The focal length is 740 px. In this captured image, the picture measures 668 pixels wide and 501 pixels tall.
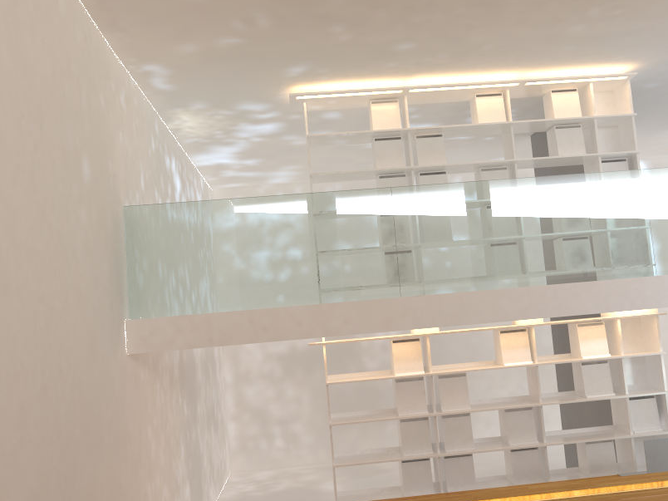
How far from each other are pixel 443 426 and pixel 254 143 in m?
3.65

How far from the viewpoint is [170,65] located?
5.45 metres

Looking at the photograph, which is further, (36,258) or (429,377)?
(429,377)

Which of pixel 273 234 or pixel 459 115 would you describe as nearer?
pixel 273 234

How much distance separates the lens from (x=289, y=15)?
188 inches

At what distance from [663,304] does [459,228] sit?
148 centimetres

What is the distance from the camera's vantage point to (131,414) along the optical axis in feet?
15.8

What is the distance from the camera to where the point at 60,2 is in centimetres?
398

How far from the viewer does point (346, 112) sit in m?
7.03

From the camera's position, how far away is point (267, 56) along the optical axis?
5417 mm

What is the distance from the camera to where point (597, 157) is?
249 inches

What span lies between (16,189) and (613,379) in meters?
5.13

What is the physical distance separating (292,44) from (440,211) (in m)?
1.57

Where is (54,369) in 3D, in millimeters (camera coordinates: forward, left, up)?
(3445, 1288, -548)

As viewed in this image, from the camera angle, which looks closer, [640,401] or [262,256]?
[262,256]

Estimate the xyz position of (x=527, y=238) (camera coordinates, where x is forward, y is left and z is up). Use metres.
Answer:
(5.10, -1.35, 0.08)

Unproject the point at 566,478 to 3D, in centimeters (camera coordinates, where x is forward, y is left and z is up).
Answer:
(612, -195, -192)

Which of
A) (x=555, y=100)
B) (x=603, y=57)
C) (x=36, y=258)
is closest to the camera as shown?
(x=36, y=258)

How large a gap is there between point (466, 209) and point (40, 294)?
2.89m

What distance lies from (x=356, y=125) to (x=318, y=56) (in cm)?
211

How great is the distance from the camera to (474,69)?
6.04 metres

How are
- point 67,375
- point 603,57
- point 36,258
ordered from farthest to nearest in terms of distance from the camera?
point 603,57 > point 67,375 > point 36,258

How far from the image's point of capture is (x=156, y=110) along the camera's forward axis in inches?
257
